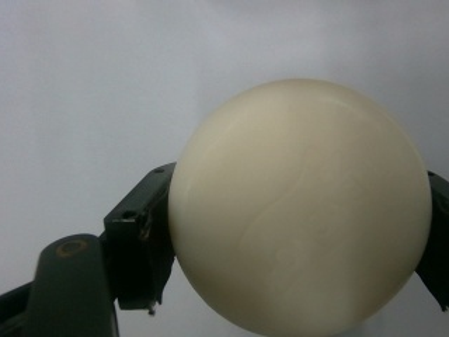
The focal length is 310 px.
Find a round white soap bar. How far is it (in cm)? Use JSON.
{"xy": [300, 200], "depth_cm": 5.9}
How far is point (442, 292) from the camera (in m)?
0.070
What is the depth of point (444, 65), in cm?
11.5
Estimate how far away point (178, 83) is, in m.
0.123
